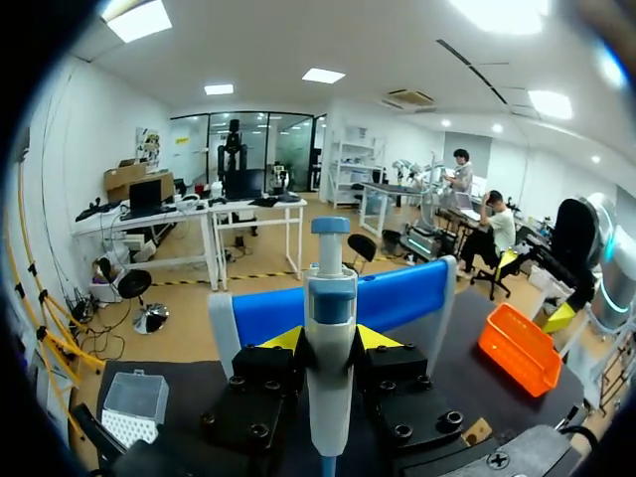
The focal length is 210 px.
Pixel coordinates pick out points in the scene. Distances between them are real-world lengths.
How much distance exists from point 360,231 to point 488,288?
2.156 metres

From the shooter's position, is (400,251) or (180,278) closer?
(180,278)

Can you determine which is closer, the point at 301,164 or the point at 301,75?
the point at 301,75

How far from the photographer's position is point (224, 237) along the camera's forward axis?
107.93 inches

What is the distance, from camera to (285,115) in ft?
15.793

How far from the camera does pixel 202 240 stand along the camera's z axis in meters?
2.577

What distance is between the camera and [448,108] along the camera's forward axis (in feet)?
9.883

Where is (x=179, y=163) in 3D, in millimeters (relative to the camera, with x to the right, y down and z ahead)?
(-3840, -2193, 4136)

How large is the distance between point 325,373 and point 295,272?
2.050 m

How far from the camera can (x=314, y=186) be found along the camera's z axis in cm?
593.2

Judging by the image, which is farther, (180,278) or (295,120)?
(295,120)

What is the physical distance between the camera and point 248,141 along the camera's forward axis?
4714 mm

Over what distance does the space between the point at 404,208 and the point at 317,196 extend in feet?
7.768

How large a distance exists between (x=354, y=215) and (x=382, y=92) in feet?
8.612

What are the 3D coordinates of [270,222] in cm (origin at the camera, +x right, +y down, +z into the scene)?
(-47.6, -21.7, 170.9)

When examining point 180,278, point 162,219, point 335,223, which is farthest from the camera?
point 180,278

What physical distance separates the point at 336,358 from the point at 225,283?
1.881 metres

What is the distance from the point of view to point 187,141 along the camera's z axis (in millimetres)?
3988

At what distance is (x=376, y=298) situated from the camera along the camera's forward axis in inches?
8.19

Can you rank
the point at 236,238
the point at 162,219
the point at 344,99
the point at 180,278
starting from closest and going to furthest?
1. the point at 162,219
2. the point at 180,278
3. the point at 236,238
4. the point at 344,99

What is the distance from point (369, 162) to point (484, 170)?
310.9 centimetres

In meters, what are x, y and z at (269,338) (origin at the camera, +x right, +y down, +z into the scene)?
(-0.051, 0.080, 0.170)

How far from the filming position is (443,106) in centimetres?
305.5
